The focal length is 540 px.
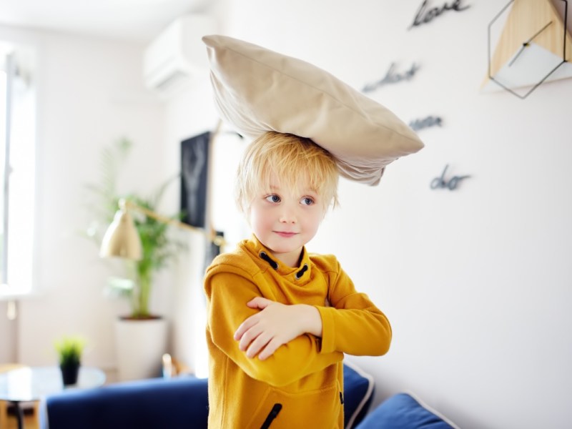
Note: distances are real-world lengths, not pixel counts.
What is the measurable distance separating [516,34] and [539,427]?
0.98 metres

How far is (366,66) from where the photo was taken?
1.97 metres

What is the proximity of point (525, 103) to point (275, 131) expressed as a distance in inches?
29.0

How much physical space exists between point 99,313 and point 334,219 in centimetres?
259

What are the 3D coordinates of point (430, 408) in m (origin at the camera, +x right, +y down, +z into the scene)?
(0.42, 0.56, 1.56)

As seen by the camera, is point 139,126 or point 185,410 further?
point 139,126

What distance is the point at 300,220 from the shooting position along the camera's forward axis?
0.96 metres

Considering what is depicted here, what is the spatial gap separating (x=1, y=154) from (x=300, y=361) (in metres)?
3.72

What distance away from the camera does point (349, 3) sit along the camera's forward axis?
81.0 inches

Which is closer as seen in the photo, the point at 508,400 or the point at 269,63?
the point at 269,63

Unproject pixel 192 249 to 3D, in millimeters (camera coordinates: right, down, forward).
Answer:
(-635, 236, 3664)

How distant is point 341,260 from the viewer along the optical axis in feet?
6.89

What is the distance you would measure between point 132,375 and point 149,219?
1074mm

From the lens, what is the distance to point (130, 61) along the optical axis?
13.6 ft

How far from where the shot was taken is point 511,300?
141 cm

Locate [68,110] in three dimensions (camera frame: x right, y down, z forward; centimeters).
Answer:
(-160, -76, 395)

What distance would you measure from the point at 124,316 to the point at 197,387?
2.05m

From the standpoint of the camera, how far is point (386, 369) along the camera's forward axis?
1894 millimetres

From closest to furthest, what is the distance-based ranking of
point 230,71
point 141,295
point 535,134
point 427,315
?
point 230,71 → point 535,134 → point 427,315 → point 141,295

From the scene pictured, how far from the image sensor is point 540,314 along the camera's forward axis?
133 centimetres

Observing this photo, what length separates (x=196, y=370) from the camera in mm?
3359

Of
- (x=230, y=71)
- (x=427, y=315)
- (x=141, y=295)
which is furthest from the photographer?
(x=141, y=295)
